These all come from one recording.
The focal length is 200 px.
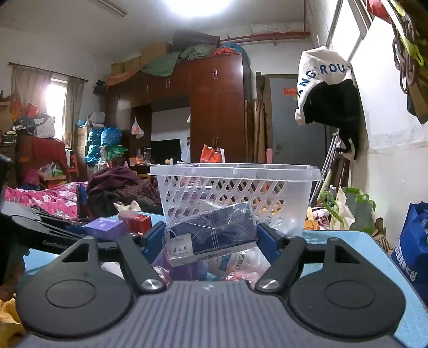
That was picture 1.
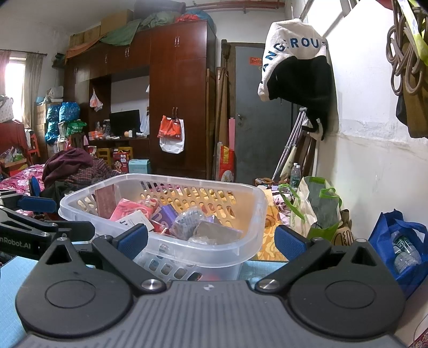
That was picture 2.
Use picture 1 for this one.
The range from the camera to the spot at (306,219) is 1.1 m.
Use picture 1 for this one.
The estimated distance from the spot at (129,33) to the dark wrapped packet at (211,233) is 4.0 m.
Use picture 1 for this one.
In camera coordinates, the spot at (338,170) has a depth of 1.5 m.
